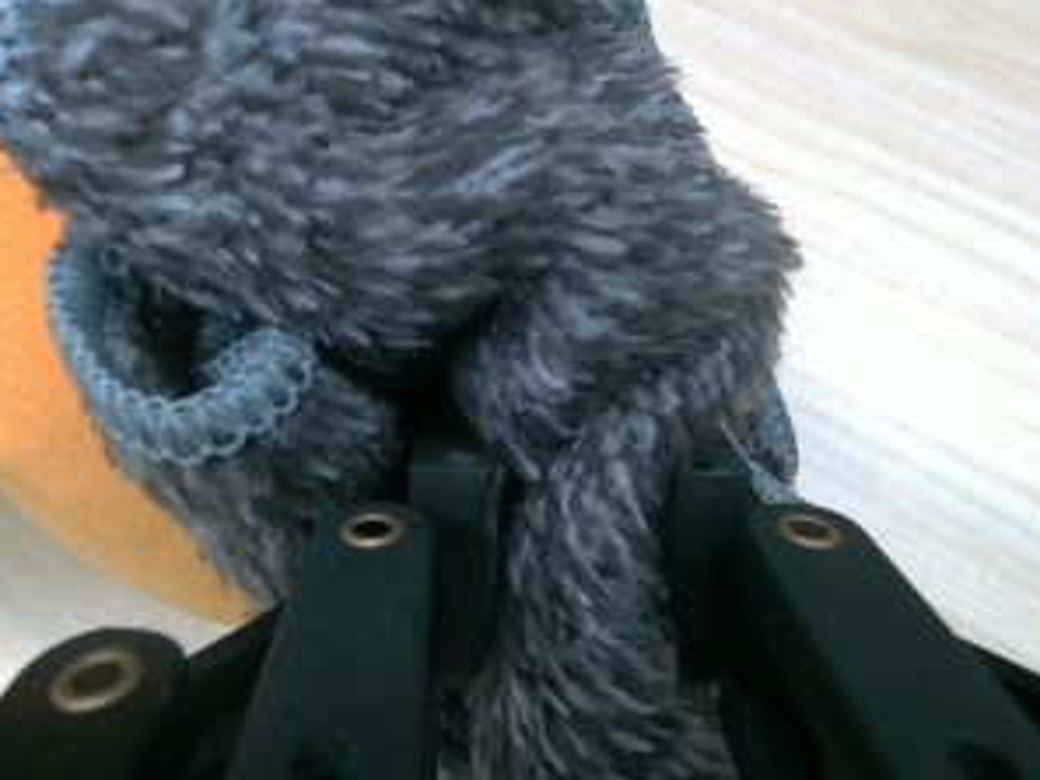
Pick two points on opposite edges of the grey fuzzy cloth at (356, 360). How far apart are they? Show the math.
Actual span ≈ 7.5 cm
Edge pixels: (68, 360), (772, 360)
Apparent span = 772 - 68 = 704 px
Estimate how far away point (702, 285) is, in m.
0.078
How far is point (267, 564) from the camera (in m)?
0.083
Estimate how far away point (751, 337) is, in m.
0.082
